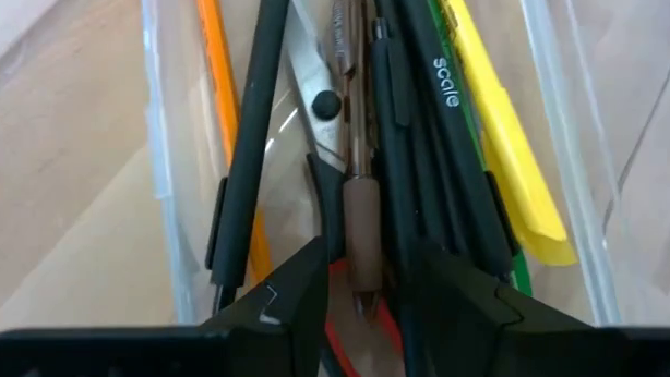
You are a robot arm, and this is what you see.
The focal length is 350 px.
the school supplies seen at column 422, row 155 z distance from camera: 115 millimeters.
distance between the school supplies seen at column 422, row 155 and the spot at pixel column 253, row 211: 57 millimeters.
dist the spot at pixel column 354, row 259 to the spot at pixel column 377, row 219: 15 millimeters.
the spot at pixel column 354, row 259 depth: 111 millimeters.
the spot at pixel column 386, row 267 depth value: 115 millimeters.
depth of the spot at pixel column 326, row 163: 120 millimeters.
